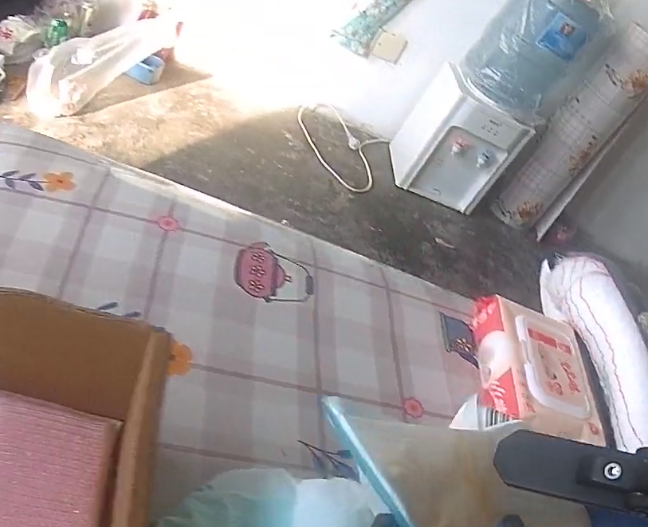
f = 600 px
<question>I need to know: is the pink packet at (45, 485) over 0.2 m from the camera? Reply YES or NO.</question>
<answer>YES.</answer>
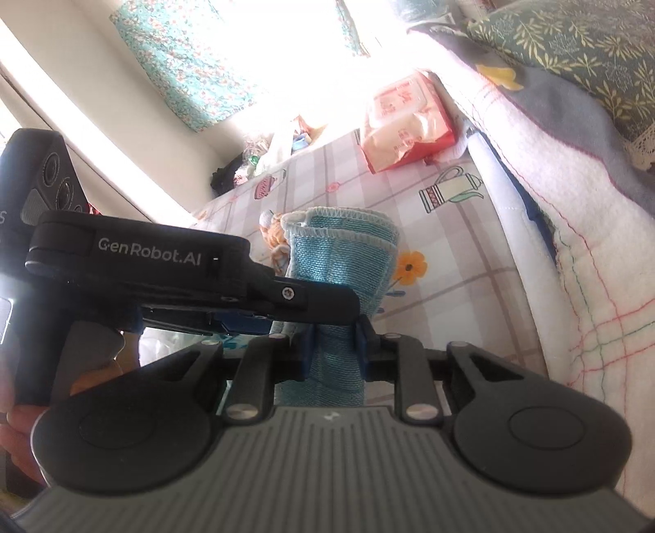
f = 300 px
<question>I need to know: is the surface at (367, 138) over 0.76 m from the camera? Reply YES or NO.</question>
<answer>NO.</answer>
